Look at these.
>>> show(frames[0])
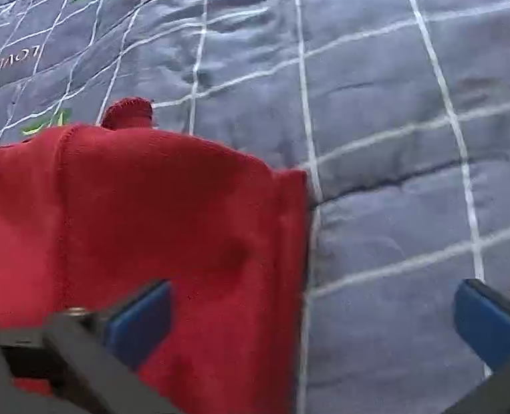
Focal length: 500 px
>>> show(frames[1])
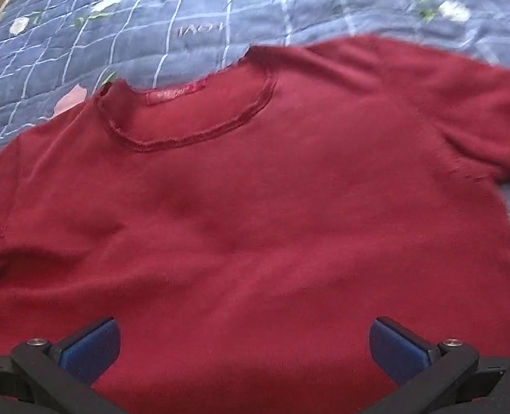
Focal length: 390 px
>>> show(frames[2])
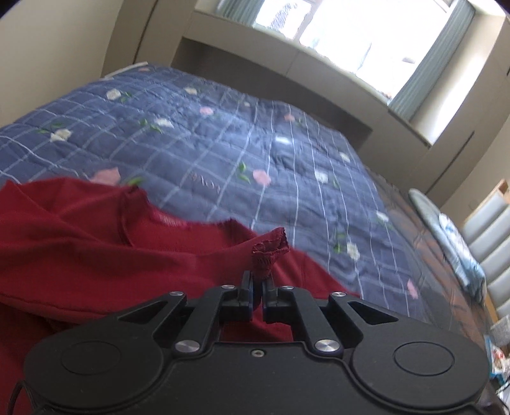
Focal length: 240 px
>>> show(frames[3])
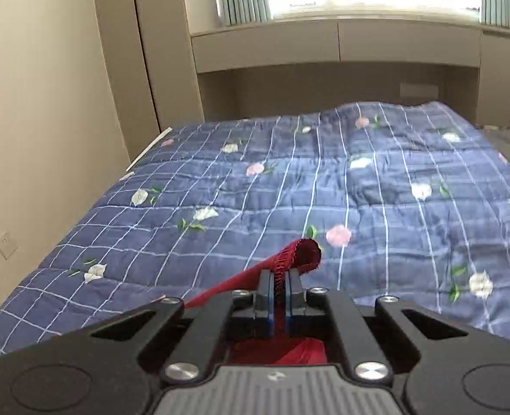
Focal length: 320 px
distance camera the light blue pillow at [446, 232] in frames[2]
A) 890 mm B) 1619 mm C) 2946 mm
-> A) 890 mm
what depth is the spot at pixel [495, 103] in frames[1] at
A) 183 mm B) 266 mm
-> B) 266 mm
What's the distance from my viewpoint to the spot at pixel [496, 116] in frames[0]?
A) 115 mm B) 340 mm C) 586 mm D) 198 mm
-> D) 198 mm
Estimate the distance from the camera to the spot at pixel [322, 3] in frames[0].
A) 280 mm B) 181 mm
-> A) 280 mm
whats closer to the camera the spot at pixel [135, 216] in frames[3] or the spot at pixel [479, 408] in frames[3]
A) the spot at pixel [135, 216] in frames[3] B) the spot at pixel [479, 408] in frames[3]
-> B) the spot at pixel [479, 408] in frames[3]
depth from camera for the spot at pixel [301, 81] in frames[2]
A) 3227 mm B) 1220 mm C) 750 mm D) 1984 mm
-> B) 1220 mm
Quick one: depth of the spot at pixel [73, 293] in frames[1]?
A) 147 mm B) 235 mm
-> B) 235 mm
